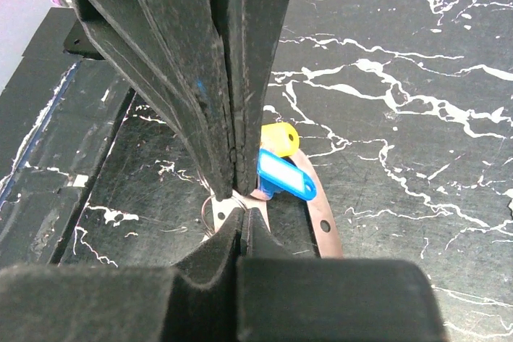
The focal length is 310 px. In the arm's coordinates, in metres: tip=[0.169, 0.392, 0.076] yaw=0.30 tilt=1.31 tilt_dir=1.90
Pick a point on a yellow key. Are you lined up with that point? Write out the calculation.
Yellow key: at (280, 139)
Going straight down, the gripper lands at: (244, 214)
Gap right in the image ≈ 0.018 m
Gap up in the image ≈ 0.053 m
Image right, in the arm's axes = (cos(yaw), sin(yaw)) = (cos(0.30), sin(0.30)) = (0.955, 0.296)
Image up, in the arm's axes = (-sin(yaw), cos(yaw)) = (-0.296, 0.955)
Move = gap right × image right + gap up × image up = 0.018 × (0.955, 0.296) + 0.053 × (-0.296, 0.955) = (0.002, 0.056) m
Target = tip + move = (0.169, 0.392) + (0.002, 0.056) = (0.171, 0.448) m
Length of the move = √(0.002² + 0.056²) = 0.056 m
Lined up (within 0.02 m)? 0.056 ≥ 0.02, so no
